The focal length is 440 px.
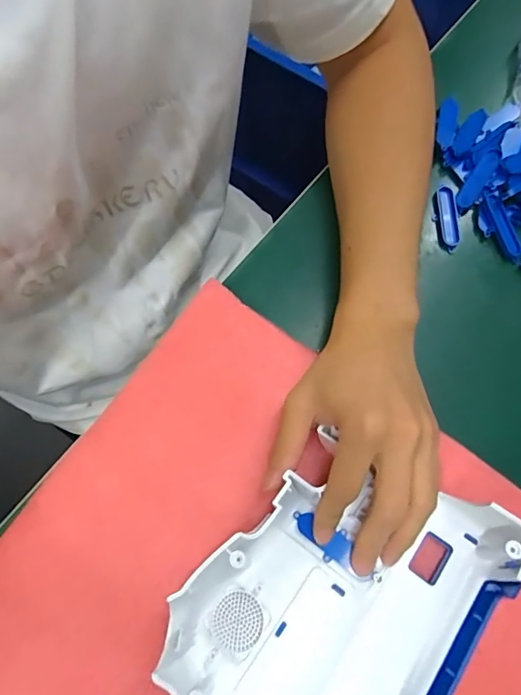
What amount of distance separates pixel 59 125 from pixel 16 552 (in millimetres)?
257

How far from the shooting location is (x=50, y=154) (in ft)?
0.699

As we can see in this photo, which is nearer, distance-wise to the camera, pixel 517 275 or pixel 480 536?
pixel 480 536

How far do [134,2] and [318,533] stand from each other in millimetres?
300

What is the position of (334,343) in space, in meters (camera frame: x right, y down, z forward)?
(0.048, -0.002, 0.286)

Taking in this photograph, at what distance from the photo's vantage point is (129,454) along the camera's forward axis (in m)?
0.299

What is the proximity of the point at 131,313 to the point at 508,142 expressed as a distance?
348 mm

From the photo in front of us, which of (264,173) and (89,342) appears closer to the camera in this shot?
(89,342)

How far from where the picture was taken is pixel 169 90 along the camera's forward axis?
274mm

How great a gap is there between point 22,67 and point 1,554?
277 mm

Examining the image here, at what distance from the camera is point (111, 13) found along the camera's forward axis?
21.2 cm

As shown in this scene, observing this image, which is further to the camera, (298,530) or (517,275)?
(517,275)

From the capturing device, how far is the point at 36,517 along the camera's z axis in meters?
0.286

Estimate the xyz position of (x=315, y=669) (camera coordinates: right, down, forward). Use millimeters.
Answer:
(31, 182, 245)

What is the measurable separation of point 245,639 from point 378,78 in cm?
36.5

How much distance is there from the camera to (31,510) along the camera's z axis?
0.941 feet

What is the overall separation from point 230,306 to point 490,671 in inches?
11.36

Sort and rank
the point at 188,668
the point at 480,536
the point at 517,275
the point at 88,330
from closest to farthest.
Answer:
the point at 188,668
the point at 480,536
the point at 517,275
the point at 88,330

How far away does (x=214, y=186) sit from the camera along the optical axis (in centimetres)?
38.6

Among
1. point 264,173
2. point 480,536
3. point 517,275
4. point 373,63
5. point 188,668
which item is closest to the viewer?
point 188,668

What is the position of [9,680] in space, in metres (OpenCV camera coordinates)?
(-0.152, 0.202, 0.259)

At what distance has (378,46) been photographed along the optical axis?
11.97 inches

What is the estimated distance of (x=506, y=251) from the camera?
0.348 metres
